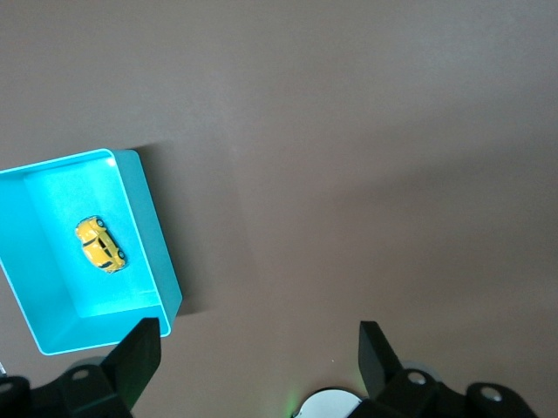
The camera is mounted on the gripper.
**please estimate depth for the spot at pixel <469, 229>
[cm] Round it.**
61cm.

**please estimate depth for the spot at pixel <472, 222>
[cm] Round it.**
61cm.

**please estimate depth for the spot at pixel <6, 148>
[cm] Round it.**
60cm.

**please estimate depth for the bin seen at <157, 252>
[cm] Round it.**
59cm.

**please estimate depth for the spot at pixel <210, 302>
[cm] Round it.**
66cm.

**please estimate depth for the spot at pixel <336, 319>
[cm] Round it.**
66cm.

